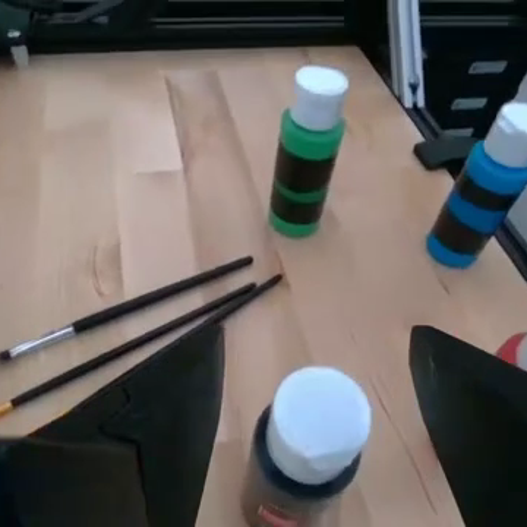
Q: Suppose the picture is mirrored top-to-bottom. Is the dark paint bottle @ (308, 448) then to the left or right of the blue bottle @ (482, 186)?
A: Left.
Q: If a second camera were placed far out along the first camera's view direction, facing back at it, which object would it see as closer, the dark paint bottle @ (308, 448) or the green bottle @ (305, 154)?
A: The green bottle.
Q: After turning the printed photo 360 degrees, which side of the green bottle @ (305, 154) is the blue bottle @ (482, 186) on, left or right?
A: Right.
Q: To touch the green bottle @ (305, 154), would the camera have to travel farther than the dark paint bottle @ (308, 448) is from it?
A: Yes.
